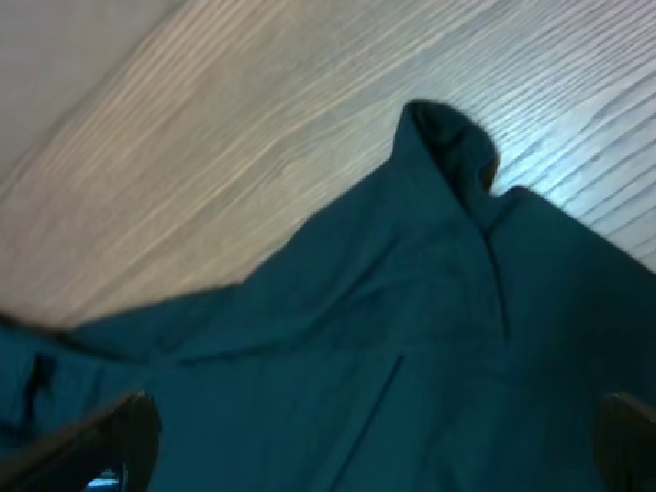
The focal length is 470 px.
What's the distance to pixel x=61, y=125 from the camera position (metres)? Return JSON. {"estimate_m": 0.455}
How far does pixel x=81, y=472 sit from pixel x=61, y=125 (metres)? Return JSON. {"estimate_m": 0.457}
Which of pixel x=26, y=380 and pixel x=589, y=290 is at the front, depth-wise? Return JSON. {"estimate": "pixel x=589, y=290"}
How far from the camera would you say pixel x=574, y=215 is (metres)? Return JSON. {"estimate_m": 0.255}
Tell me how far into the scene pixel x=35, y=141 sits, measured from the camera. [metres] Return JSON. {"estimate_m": 0.464}
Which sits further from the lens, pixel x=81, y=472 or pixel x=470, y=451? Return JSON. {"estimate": "pixel x=470, y=451"}
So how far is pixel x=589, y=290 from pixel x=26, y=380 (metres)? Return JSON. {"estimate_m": 0.464}
